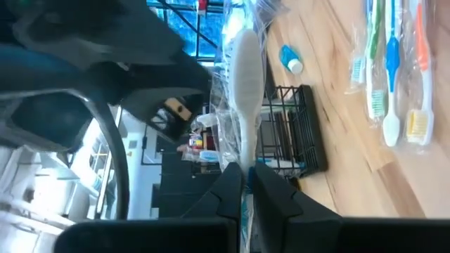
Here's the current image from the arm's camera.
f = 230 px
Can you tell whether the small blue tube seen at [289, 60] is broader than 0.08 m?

No.

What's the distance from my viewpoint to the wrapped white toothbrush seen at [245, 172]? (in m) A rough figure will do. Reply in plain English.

0.10 m from the camera.

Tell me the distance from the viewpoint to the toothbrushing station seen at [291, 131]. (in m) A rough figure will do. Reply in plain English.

Roughly 0.44 m.

